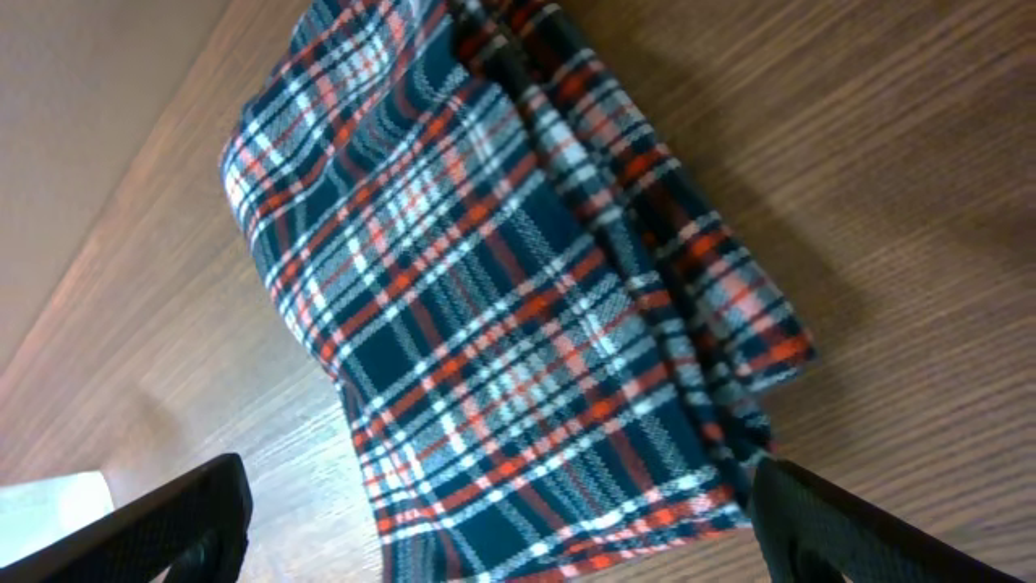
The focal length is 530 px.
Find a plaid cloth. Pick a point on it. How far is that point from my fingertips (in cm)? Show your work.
Where the fingertips would meet: pixel (512, 482), depth: about 9.5 cm
Plaid cloth: pixel (502, 292), depth: about 16.9 cm
Forward = object depth - fingertip depth = 16.9 - 9.5 = 7.4 cm
Right of the fingertips: about -0.3 cm
Down from the fingertips: about -3.4 cm
Total distance = sqrt(forward^2 + right^2 + down^2) = sqrt(7.4^2 + (-0.3)^2 + (-3.4)^2) = 8.1 cm
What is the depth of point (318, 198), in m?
0.217
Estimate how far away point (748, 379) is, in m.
0.147
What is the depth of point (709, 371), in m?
0.151
